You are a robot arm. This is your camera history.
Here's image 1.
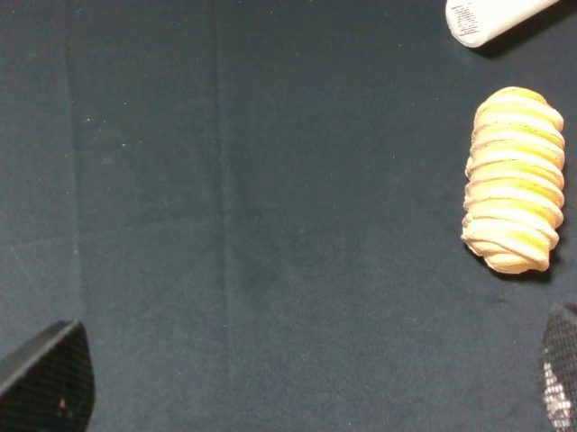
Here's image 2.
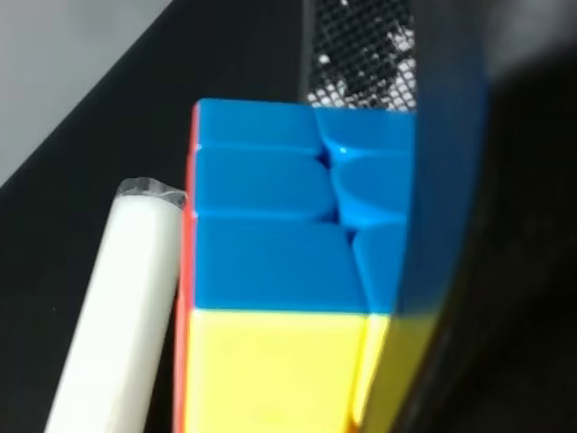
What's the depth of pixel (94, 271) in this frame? roughly 45.9 centimeters
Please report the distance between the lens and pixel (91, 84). roughly 58.3 centimeters
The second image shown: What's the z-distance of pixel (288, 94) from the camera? roughly 52.8 centimeters
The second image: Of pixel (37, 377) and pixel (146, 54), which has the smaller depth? pixel (37, 377)
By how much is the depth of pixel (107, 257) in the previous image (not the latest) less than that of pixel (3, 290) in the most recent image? 12.4 centimeters
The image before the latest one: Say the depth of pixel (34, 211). roughly 40.8 centimeters
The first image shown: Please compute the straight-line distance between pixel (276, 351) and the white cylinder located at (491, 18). roughly 32.5 centimeters
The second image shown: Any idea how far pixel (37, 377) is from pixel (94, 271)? roughly 7.7 centimeters
